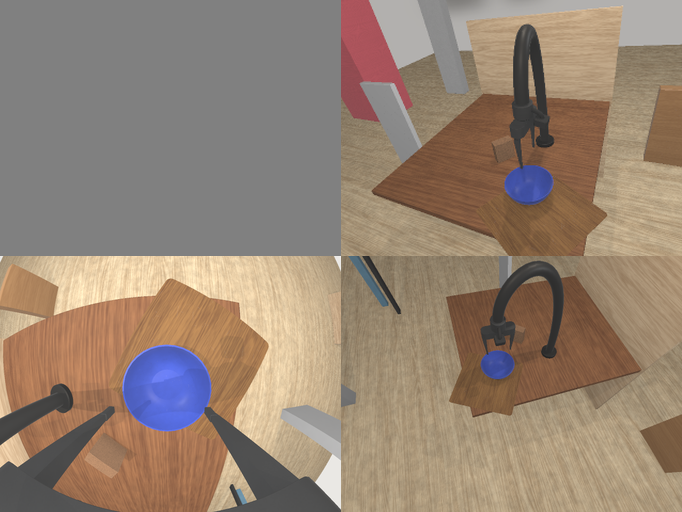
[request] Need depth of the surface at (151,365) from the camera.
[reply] Approximately 30.7 cm.
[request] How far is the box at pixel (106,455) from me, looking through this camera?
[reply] Looks like 29.4 cm.
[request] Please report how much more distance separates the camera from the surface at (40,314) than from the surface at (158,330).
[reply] 37.5 cm.
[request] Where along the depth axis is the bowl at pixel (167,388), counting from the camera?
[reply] Roughly 33.0 cm from the viewpoint.
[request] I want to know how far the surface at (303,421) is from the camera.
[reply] Roughly 75.5 cm.
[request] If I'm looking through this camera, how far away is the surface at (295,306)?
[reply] The surface at (295,306) sits about 85.3 cm away.
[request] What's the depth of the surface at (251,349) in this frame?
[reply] Estimated at 31.8 cm.
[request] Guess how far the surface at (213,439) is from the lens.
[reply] The depth is 36.8 cm.
